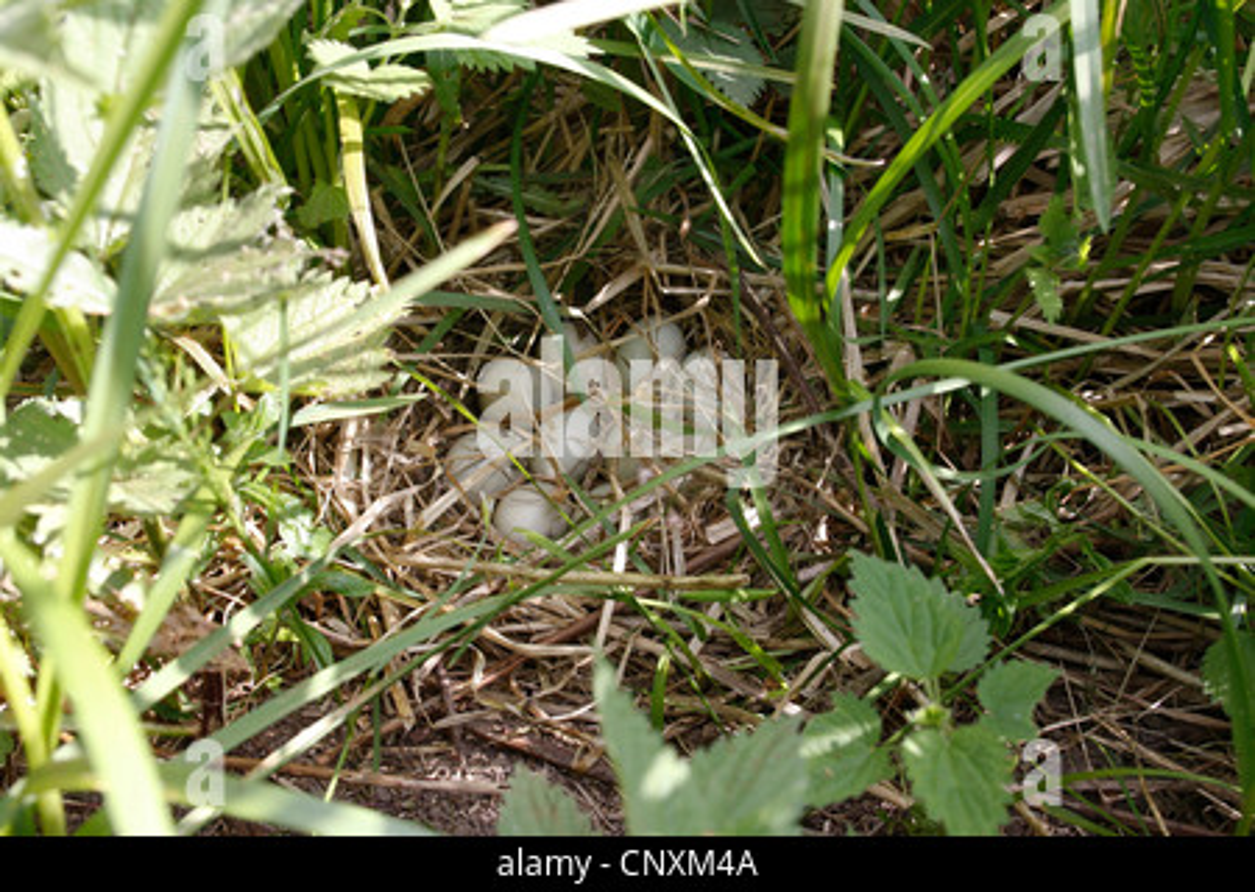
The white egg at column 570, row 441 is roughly 3.5 centimeters across.
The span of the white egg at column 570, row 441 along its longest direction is 5.0 centimeters.
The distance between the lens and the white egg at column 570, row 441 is 99.9 centimeters.
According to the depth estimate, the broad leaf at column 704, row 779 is 66.2 centimeters from the camera.
